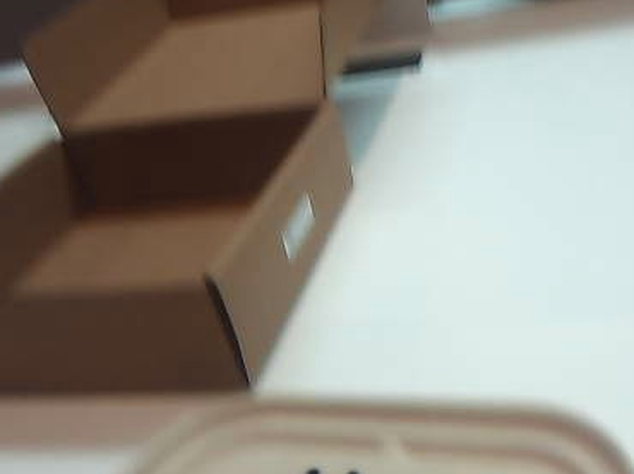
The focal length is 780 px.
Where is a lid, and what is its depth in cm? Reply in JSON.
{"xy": [228, 24], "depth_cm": 63.5}
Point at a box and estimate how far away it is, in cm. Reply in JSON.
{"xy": [141, 259], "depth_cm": 48.0}
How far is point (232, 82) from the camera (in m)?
0.538
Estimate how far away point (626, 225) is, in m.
0.407
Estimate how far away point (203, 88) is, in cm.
54.3
